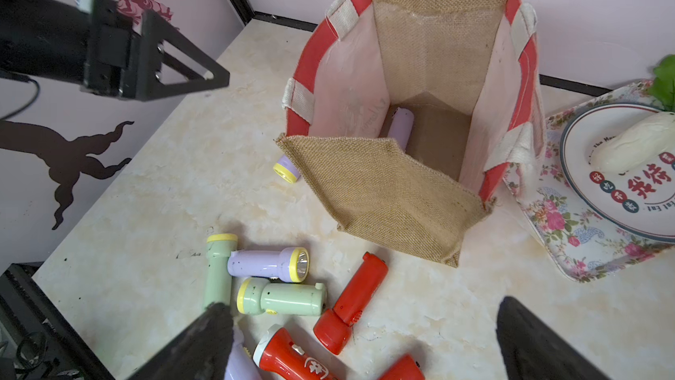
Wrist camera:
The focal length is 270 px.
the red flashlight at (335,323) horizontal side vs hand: left
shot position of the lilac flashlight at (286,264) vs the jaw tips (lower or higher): higher
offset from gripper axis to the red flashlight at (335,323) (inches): 1.5 to the left, then 9.5 down
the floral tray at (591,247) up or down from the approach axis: down
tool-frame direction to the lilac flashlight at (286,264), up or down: down
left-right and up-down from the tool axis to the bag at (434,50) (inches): 3.6 to the right, then 2.0 up
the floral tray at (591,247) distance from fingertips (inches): 16.3
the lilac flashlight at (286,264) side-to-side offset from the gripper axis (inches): 4.5 to the left
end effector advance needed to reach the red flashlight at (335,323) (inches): 6.4
